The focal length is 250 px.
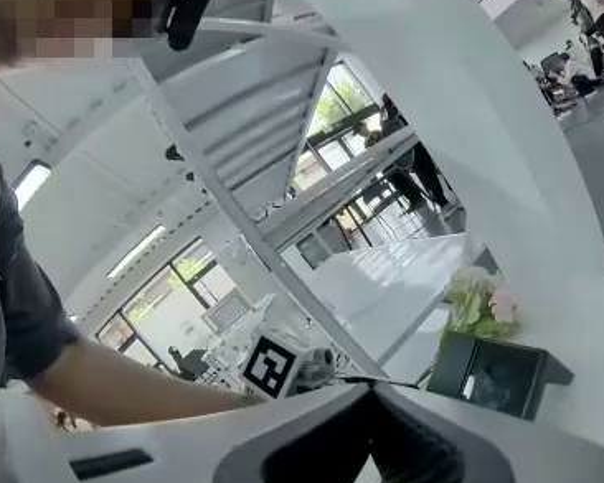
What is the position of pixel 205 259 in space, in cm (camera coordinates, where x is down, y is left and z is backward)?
(32.7, 186.4, -491.3)

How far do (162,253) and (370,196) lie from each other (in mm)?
3978

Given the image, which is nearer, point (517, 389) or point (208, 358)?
point (517, 389)

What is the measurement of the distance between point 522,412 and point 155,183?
424.1 cm

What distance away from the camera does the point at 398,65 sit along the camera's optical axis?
460 mm

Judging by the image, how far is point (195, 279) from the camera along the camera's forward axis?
191.49 inches

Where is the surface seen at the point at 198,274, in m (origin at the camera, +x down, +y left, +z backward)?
(0.602, 1.996, -4.876)

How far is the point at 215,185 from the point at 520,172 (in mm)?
597

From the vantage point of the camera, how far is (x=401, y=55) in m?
0.438

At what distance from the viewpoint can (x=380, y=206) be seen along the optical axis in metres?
3.703

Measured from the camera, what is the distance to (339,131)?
4757 millimetres

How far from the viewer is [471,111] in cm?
38.0

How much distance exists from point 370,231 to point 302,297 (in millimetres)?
3427

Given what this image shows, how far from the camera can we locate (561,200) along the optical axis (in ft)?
1.114

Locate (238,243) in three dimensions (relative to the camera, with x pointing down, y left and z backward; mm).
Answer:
(25, 1216, -4928)

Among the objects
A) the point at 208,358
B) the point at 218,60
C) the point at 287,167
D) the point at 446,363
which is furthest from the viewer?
the point at 208,358

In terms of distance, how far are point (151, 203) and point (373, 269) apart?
3.781 m

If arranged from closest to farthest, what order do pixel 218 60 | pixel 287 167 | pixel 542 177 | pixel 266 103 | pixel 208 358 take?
pixel 542 177 → pixel 218 60 → pixel 266 103 → pixel 287 167 → pixel 208 358

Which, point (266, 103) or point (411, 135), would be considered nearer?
point (411, 135)

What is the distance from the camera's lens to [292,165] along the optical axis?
182.7 cm

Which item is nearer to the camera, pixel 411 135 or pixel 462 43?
pixel 462 43

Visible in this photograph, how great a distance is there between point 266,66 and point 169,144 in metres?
2.854

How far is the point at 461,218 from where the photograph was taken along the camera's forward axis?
1942 millimetres
